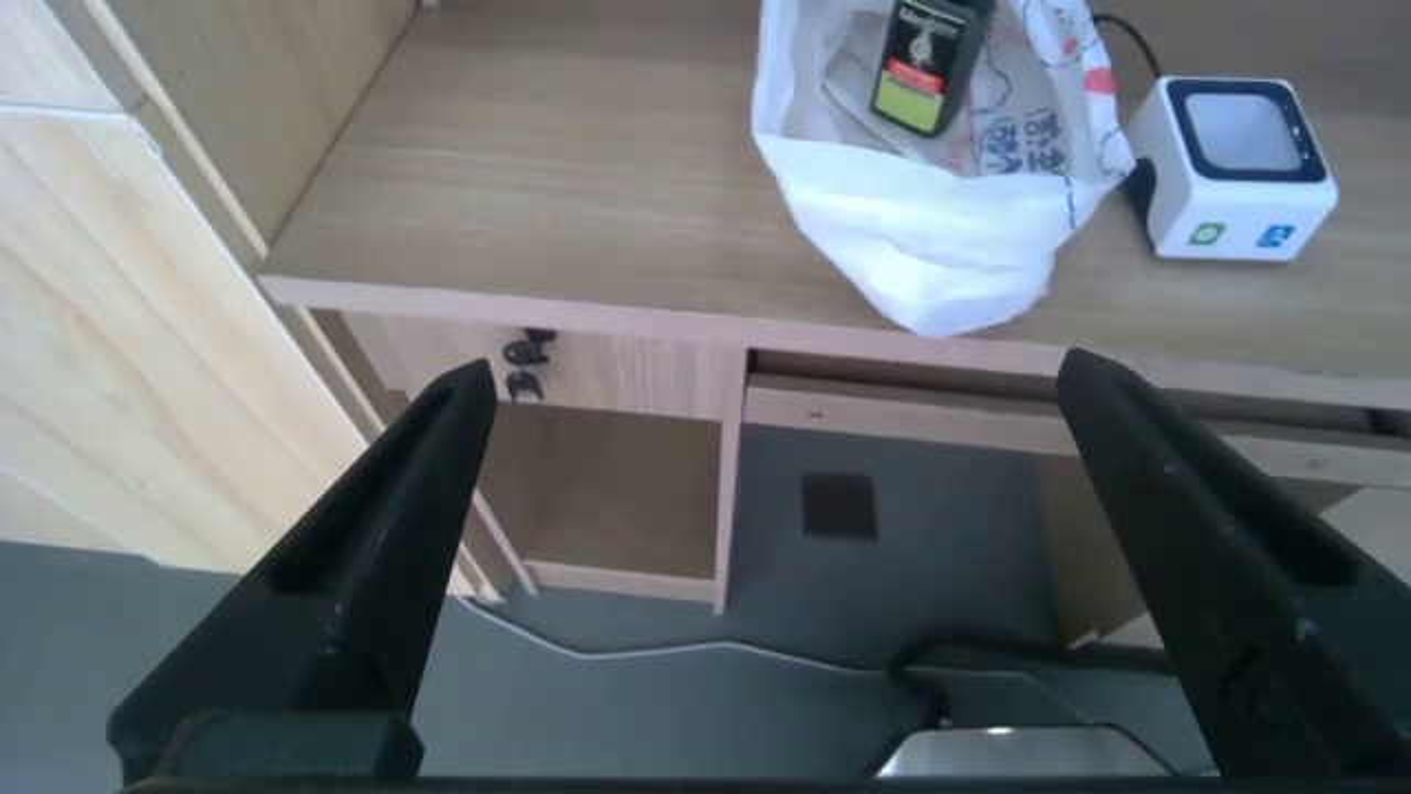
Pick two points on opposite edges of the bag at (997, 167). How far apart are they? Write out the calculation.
Real size: about 22.1 cm
Edge pixels: (770, 167), (1132, 167)
Size in pixels = 1132 - 770 = 362 px
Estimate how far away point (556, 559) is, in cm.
95.6
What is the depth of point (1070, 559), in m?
1.028
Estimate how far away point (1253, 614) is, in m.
0.081
